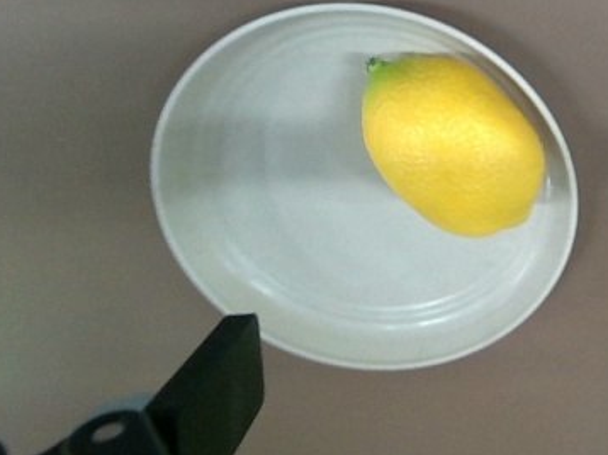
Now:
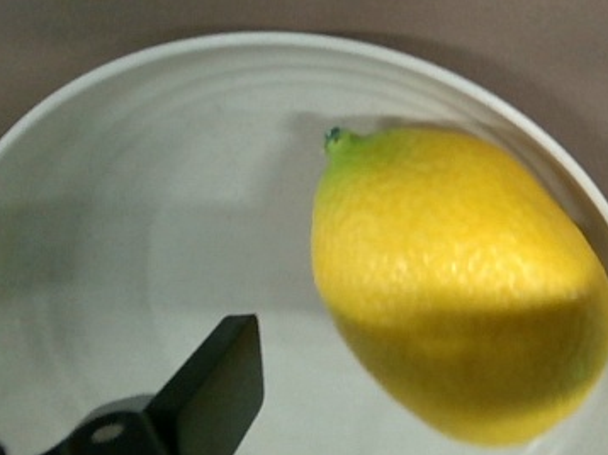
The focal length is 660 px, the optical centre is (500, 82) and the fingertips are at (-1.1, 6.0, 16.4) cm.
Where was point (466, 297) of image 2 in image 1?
[447, 145]
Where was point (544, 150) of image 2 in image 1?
[498, 66]
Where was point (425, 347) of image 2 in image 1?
[430, 176]
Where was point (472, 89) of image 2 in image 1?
[452, 31]
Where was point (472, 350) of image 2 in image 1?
[456, 176]
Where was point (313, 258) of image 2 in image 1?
[364, 133]
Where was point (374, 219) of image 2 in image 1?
[395, 105]
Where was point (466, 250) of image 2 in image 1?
[445, 118]
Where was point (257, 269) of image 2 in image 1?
[331, 151]
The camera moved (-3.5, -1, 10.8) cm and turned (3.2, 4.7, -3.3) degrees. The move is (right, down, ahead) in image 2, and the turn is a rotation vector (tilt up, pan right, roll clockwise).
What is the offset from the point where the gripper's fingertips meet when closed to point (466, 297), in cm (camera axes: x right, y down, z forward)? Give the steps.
In image 1: (447, 145)
Lens distortion: small
With the camera's turn undone = (447, 145) rotated by (-3.2, -4.7, 3.3) degrees = (387, 178)
Parallax in y = 178 - 297 = -119 px
Pixels from centre = 178 - 82 = 96 px
Depth = (focal length × move down - pixels from centre × move ahead) / parallax = (660 × (-1) - 96 × 10.8) / (-119) = (-660 - 1036.8) / (-119) = -1696.8 / (-119) = 14.3 cm
Right of the camera = (x - centre x) × depth / focal length = (466 - 500) × 14.3 / 660 = -0.7 cm
Down from the camera = (y - centre y) × depth / focal length = (297 - 82) × 14.3 / 660 = 4.7 cm
From the fingertips = (right, down, depth) - fingertips = (-0.7, 4.7, 14.3) - (-1.1, 6.0, 16.4) = (0.4, -1.3, -2.1) cm
Between the fingers? maybe
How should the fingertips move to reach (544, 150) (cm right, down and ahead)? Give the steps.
In image 1: (498, 66)
Lens distortion: small
With the camera's turn undone = (498, 66) rotated by (-3.2, -4.7, 3.3) degrees = (444, 101)
Parallax in x = 444 - 544 = -100 px
Pixels from centre = 444 - 500 = -56 px
Depth = (focal length × move right - pixels from centre × move ahead) / parallax = (660 × (-3.5) - (-56) × 10.8) / (-100) = (-2310 - (-604.8)) / (-100) = -1705.2 / (-100) = 17.1 cm
Right of the camera = (x - centre x) × depth / focal length = (544 - 500) × 17.1 / 660 = 1.1 cm
Down from the camera = (y - centre y) × depth / focal length = (150 - 82) × 17.1 / 660 = 1.8 cm
From the fingertips = (right, down, depth) - fingertips = (1.1, 1.8, 17.1) - (-1.1, 6.0, 16.4) = (2.2, -4.2, 0.7) cm
Between the fingers? no
